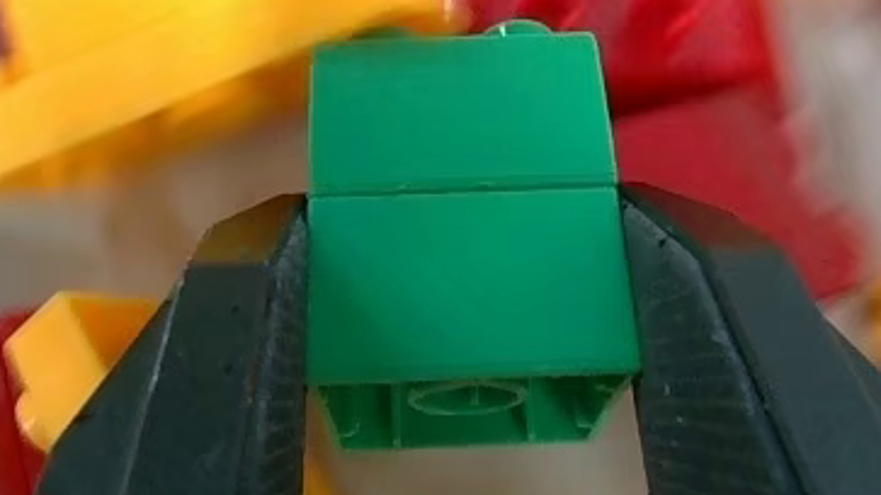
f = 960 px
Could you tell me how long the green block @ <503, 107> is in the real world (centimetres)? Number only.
3.0
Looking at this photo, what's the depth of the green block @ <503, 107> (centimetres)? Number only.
9.6
